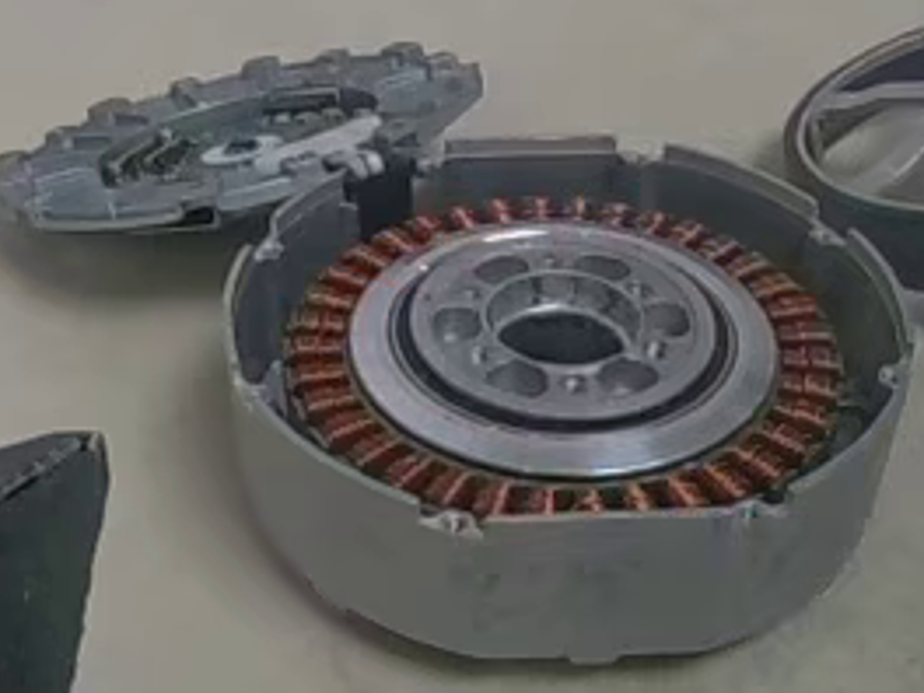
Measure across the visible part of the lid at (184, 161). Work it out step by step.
Real span ≈ 9.1 cm
Edge pixels: (1, 213), (479, 79)
Span in pixels = sqrt((479 - 1)^2 + (213 - 79)^2) = 496 px
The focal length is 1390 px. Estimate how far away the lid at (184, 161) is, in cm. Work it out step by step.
Depth = focal length * real span / span in pixels = 1390 * 9.1 / 496 = 25.5 cm
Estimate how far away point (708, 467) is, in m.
0.171
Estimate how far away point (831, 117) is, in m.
0.254
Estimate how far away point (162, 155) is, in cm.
24.4
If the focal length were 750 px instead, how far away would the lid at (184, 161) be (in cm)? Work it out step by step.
Depth = focal length * real span / span in pixels = 750 * 9.1 / 496 = 13.8 cm
